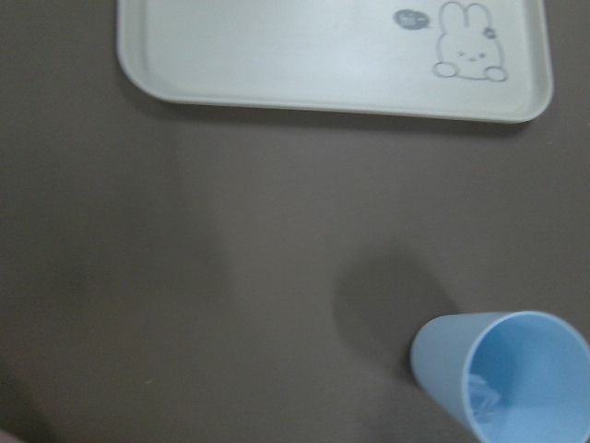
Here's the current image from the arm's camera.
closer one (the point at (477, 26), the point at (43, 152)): the point at (43, 152)
